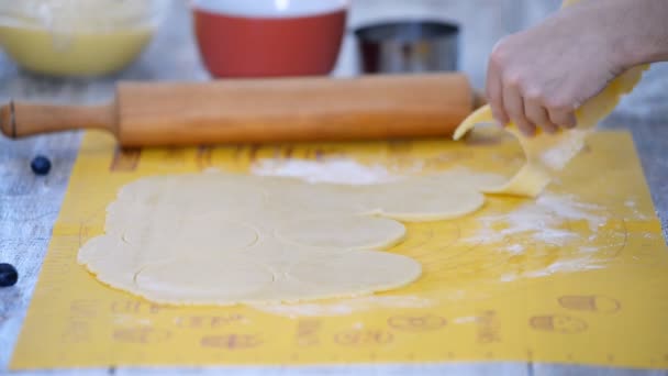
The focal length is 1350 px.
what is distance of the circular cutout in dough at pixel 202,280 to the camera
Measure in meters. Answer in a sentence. The z-distance from the camera to the circular cutout in dough at pixel 202,280 is 0.889 meters.
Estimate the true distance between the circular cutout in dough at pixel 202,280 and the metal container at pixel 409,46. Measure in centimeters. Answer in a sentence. Measured in 3D, the distance from the circular cutout in dough at pixel 202,280 to the metal container at pixel 409,46 is 41.4 centimeters.
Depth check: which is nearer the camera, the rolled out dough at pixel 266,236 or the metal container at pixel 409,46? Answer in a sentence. Comparing the rolled out dough at pixel 266,236 and the metal container at pixel 409,46, the smaller distance from the camera belongs to the rolled out dough.
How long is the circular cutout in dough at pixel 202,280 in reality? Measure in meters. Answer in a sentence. At full length, the circular cutout in dough at pixel 202,280 measures close to 0.090 meters.
